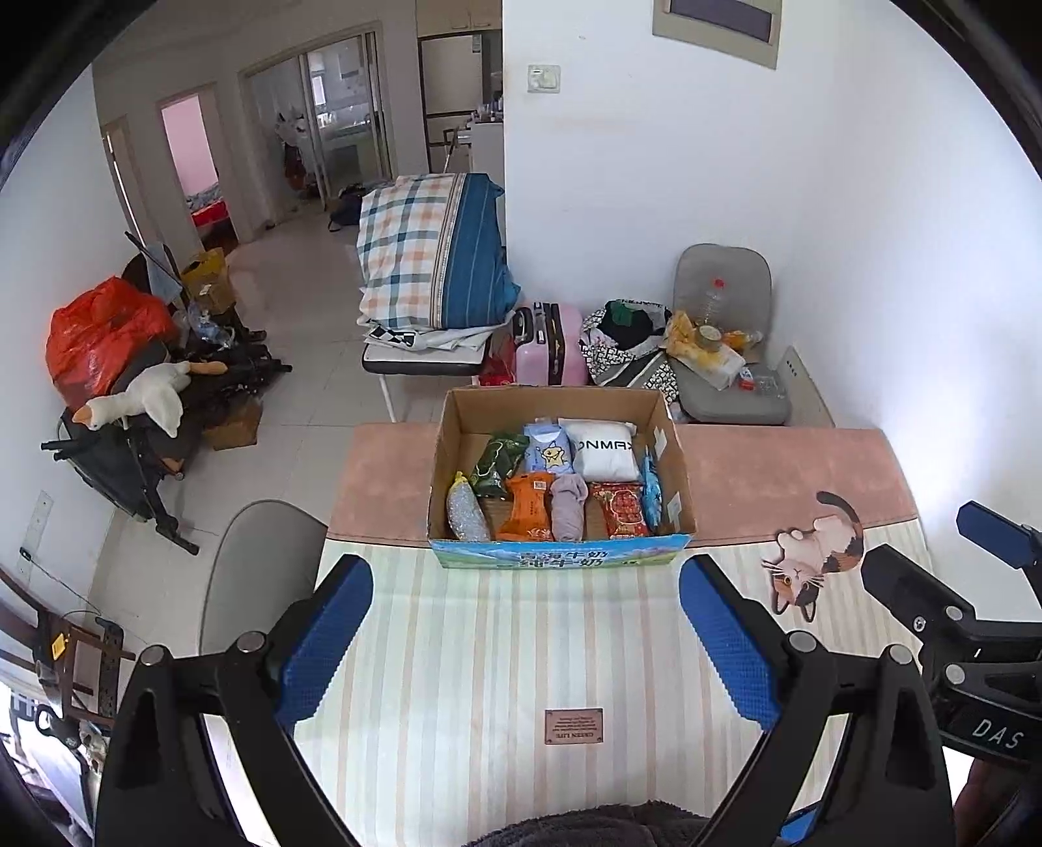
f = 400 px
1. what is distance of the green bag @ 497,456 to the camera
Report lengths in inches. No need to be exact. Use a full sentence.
Seen from the camera, the green bag @ 497,456 lies at a depth of 24 inches.
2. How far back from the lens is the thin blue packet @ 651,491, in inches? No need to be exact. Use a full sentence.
Seen from the camera, the thin blue packet @ 651,491 lies at a depth of 24 inches.
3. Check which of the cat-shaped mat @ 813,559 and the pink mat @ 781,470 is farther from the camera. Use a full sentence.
Measured from the camera, the farther of the cat-shaped mat @ 813,559 and the pink mat @ 781,470 is the pink mat.
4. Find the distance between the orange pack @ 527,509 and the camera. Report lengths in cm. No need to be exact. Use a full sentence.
Measured from the camera, the orange pack @ 527,509 is 57 centimeters away.
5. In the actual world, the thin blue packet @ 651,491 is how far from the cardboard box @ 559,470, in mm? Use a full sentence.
From the thin blue packet @ 651,491 to the cardboard box @ 559,470 it is 148 millimeters.
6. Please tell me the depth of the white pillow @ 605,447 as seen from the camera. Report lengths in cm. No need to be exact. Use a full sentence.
The camera sees the white pillow @ 605,447 at a depth of 61 centimeters.
